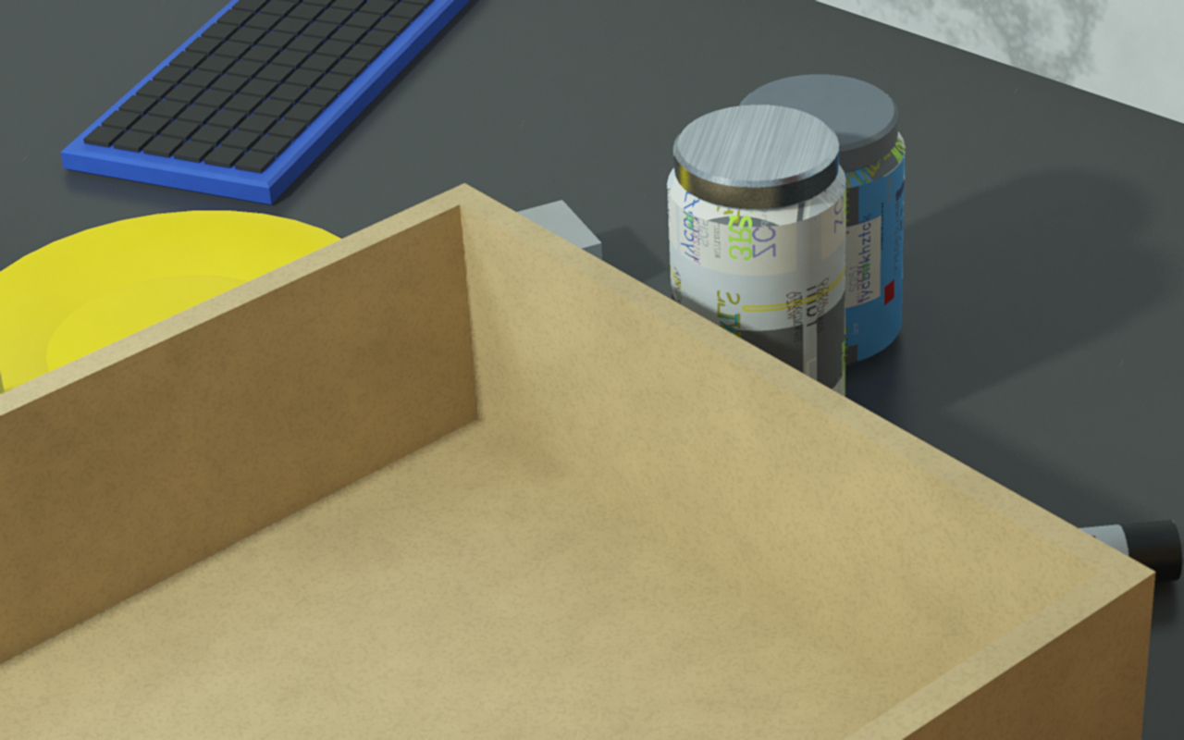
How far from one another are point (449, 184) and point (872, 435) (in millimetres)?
479

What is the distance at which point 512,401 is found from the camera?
1.27m

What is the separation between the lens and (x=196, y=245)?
4.697ft

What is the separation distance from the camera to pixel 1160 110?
152.0cm

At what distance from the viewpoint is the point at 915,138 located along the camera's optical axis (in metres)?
1.51

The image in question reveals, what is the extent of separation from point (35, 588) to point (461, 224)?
249 millimetres

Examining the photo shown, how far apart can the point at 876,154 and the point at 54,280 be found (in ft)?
1.42

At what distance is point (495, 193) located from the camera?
1484 mm

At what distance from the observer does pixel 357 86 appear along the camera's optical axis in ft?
5.13

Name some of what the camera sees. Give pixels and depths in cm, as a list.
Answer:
- keyboard [257,94]: 155.6 cm

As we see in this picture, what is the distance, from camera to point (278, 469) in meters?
1.23

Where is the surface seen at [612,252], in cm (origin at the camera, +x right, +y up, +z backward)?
(1.1, 6.1, -142.7)

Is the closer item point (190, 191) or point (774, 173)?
point (774, 173)

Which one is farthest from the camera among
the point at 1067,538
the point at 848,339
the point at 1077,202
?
the point at 1077,202

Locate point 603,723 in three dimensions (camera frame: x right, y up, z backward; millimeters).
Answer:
(5, -143, -1115)

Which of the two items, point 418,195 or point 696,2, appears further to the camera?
point 696,2

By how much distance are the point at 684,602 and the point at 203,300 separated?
1.148ft

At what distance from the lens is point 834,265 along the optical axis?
1.22m
